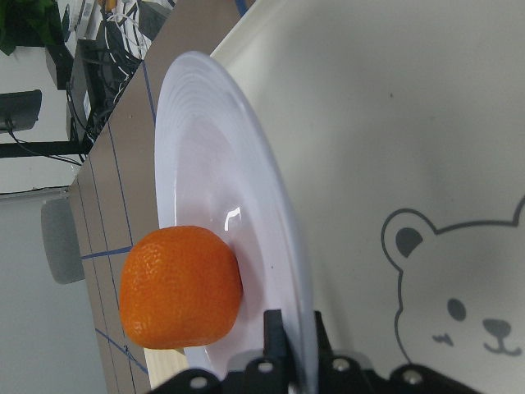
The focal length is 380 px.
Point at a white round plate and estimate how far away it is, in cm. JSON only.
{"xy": [217, 178], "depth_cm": 23.1}
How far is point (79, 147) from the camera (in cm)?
106.3
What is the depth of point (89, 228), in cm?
101.0
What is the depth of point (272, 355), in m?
0.120
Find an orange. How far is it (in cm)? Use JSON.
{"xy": [181, 287], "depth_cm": 18.7}
